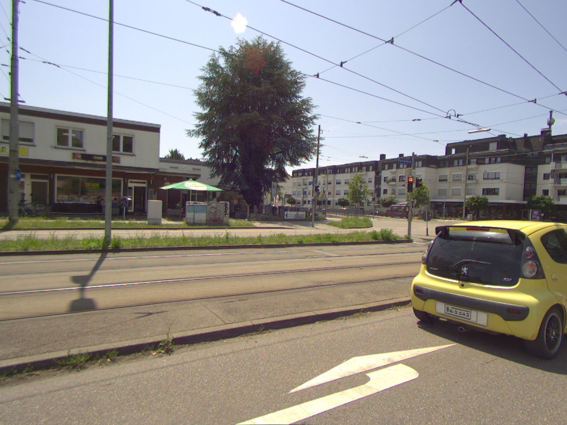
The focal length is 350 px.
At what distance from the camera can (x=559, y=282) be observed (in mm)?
3999

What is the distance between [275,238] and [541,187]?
231 feet

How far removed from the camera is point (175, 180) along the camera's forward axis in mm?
30787

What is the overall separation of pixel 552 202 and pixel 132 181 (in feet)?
223

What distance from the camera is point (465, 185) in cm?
6887

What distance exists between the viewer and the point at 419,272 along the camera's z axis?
4801 millimetres

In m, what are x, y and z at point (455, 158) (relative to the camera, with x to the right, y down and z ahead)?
(34.17, -10.28, 70.19)

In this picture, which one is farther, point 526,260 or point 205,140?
point 205,140

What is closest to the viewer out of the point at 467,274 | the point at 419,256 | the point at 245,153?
the point at 467,274

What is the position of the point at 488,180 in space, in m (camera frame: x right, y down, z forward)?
(37.63, -5.66, 65.10)

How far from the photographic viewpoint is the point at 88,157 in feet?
79.3

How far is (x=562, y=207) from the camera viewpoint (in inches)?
2393

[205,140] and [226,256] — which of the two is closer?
[226,256]

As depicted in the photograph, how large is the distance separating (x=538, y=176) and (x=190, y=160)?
60.8 metres

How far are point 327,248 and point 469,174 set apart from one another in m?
66.4

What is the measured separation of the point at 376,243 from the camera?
14551 millimetres

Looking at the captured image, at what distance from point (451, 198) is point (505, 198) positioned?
9321 mm

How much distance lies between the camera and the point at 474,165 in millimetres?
67170

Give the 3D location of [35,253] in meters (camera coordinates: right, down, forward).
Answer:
(-6.08, 0.97, 8.41)

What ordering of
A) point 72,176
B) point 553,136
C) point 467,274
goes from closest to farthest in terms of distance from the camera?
point 467,274 → point 72,176 → point 553,136

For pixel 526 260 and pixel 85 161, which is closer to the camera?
pixel 526 260

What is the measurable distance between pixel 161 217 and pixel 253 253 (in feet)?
50.9

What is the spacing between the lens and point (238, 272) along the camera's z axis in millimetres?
7525
